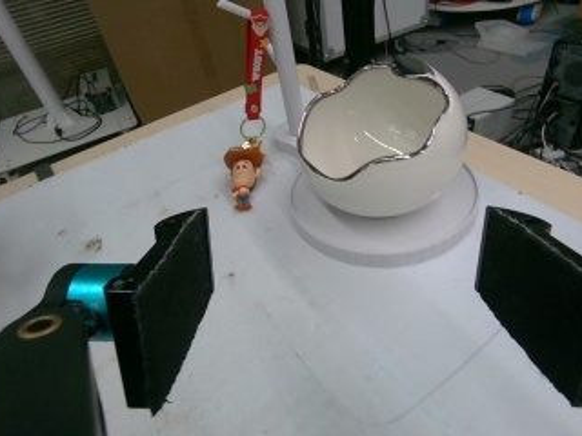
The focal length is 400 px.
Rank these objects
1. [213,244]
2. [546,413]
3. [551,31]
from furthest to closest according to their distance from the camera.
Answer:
[551,31]
[213,244]
[546,413]

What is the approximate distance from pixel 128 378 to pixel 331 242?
254mm

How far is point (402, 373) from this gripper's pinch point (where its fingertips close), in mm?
166

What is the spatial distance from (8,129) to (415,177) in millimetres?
2521

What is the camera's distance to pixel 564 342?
70mm

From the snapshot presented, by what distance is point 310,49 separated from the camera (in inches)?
82.15

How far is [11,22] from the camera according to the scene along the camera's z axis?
177.8cm

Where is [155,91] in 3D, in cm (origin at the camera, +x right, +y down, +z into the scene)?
(-63.1, -59.1, 186.4)

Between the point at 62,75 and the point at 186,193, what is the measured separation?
2397mm

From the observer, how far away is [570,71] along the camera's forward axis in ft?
4.09

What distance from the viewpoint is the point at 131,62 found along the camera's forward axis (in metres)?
1.76

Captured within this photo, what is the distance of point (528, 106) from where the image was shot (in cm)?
142.4

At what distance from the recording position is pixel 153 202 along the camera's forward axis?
0.42 metres

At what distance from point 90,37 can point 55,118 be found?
0.59 m

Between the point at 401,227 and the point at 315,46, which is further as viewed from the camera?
the point at 315,46

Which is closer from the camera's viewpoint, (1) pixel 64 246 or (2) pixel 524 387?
(2) pixel 524 387

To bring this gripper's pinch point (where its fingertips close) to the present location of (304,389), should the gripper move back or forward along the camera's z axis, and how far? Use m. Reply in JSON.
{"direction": "forward", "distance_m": 0.131}

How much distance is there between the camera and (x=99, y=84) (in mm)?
2139

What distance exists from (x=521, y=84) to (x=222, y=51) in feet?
4.63

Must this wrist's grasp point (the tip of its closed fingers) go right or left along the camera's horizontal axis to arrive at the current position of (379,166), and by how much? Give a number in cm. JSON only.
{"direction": "right", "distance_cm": 4.7}

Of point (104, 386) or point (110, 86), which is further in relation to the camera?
point (110, 86)

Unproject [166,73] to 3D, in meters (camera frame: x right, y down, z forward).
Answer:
(-0.572, -0.667, 1.836)

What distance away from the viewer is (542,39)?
6.922ft

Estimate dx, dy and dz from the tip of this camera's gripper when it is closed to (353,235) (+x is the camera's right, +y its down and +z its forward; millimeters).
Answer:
(38, 8, 206)

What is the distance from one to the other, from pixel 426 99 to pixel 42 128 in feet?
7.59

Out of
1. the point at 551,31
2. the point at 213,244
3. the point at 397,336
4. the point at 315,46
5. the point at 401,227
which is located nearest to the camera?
the point at 397,336

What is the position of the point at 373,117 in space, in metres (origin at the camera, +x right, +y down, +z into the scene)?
(0.075, -0.092, 0.356)
